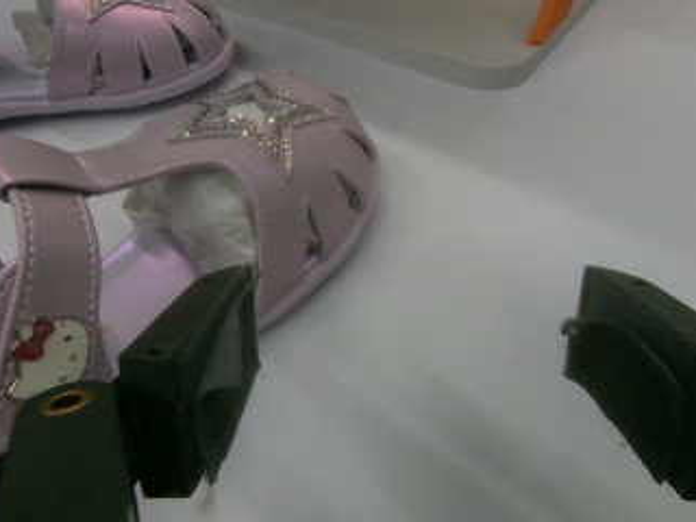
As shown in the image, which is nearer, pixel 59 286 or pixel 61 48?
pixel 59 286

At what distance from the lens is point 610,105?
0.703 ft

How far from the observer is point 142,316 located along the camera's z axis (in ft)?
0.473

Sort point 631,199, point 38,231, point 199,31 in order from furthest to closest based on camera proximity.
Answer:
1. point 199,31
2. point 631,199
3. point 38,231

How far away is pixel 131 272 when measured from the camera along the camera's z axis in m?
0.151

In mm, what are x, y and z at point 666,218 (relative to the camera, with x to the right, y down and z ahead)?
(119, -16, 171)

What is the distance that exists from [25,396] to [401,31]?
0.772ft

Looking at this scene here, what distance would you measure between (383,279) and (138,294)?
0.078 meters

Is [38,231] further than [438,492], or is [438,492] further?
[438,492]

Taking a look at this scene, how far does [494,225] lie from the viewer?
0.571ft

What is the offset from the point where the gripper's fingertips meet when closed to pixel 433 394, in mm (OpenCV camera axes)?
(11, 32, 24)

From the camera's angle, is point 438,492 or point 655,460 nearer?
point 655,460

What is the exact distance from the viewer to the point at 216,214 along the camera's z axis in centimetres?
13.0

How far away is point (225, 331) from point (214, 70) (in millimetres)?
197

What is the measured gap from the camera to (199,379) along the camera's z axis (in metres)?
0.070

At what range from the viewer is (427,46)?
0.775 ft

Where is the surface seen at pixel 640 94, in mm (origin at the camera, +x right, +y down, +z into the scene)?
(140, -80, 218)

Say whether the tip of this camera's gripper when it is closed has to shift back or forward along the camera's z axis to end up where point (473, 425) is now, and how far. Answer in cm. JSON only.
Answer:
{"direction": "forward", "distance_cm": 1.8}

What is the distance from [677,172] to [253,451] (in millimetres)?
190

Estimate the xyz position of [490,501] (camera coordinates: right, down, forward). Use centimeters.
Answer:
(3.6, 6.1, 11.8)

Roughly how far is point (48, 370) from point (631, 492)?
13.7cm

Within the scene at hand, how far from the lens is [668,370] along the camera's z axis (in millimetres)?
67

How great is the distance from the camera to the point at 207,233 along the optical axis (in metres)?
0.133

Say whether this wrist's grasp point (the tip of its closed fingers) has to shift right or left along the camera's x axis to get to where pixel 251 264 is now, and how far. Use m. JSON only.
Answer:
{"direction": "left", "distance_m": 0.041}

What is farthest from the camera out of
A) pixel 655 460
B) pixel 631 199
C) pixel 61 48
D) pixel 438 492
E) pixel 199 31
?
pixel 199 31

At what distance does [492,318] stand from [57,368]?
0.385 ft

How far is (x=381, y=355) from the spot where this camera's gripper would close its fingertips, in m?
0.040
